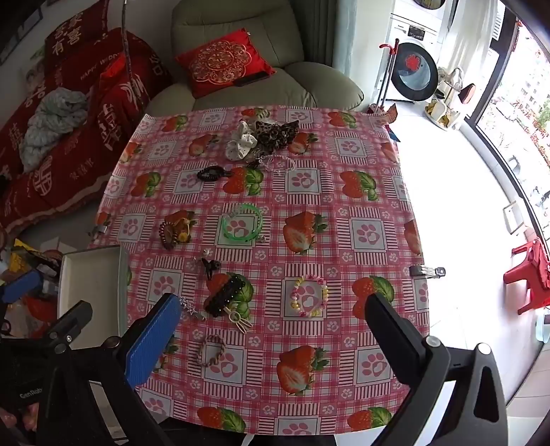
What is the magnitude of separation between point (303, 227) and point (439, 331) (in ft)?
3.362

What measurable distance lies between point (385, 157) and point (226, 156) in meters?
0.394

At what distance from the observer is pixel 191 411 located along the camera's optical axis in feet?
0.812

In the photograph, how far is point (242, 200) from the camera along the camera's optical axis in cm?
43.9

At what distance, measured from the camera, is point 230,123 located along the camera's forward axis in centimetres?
56.8

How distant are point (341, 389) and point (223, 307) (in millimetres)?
244

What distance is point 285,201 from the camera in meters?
0.436

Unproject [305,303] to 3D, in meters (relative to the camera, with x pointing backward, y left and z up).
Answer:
(-0.339, -0.050, -0.132)

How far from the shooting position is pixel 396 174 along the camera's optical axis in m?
0.467

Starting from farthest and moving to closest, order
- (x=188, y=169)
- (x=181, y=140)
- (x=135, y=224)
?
(x=181, y=140)
(x=188, y=169)
(x=135, y=224)

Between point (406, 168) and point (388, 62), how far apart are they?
2.418ft

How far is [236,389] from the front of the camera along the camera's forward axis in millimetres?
274

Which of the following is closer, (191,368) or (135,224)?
(191,368)

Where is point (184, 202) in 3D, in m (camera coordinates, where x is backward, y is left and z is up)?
(-0.442, 0.195, 0.045)

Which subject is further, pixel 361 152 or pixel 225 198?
pixel 361 152

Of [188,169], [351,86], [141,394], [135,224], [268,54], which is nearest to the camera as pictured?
[141,394]

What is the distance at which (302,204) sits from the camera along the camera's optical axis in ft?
1.409

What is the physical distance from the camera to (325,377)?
0.916ft

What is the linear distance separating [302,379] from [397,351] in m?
0.289

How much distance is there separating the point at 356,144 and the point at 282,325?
461 millimetres

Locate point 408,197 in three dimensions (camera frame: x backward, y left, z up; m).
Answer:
(-0.436, -0.308, 0.062)

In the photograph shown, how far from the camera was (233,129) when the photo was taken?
553 mm

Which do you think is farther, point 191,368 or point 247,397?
point 191,368
